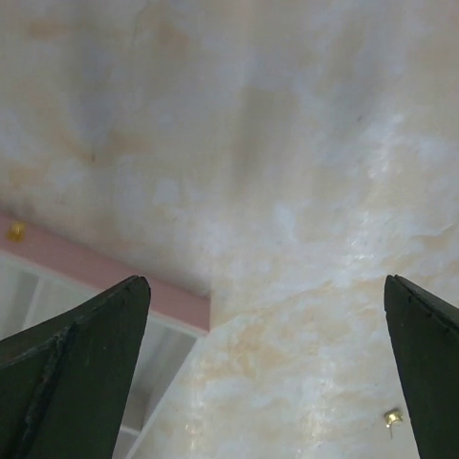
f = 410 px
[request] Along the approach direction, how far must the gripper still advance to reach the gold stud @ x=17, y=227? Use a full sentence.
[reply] The approach-axis offset between the TCP and the gold stud @ x=17, y=227 is 5.4 centimetres.
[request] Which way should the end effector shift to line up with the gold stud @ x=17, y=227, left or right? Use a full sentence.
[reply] To reach the gold stud @ x=17, y=227, the hand has to go left.
